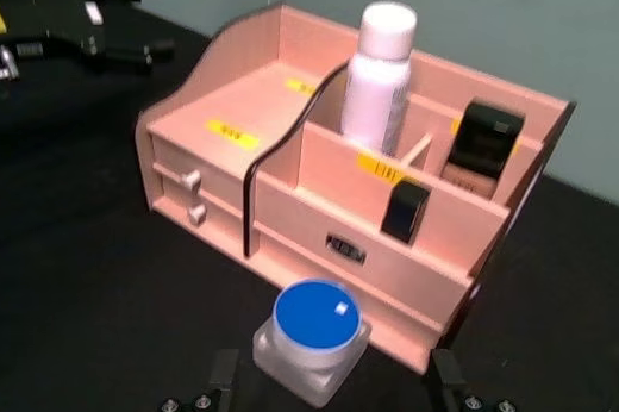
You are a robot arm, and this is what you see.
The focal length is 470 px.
- Distance (the white bottle near (377, 77), the blue-lidded jar near (310, 341)): 17.2 centimeters
- the tiered storage box near (202, 108) depth estimate: 39.4 centimeters
- width of the white bottle near (377, 77) in scene: 4.1 centimeters
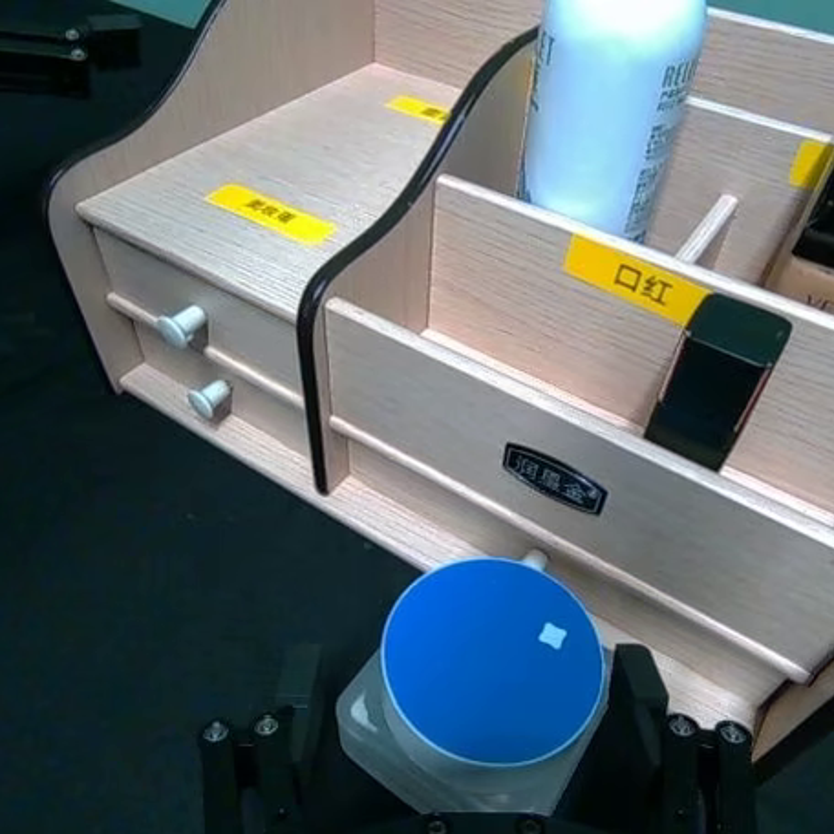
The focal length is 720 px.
- Distance (the dark nameplate near (553, 480), the black lipstick near (714, 383)): 5.1 centimeters
- the small squat jar near (492, 668) depth estimate: 16.9 centimeters
- width of the black lipstick near (714, 383) in scene: 1.9 centimeters
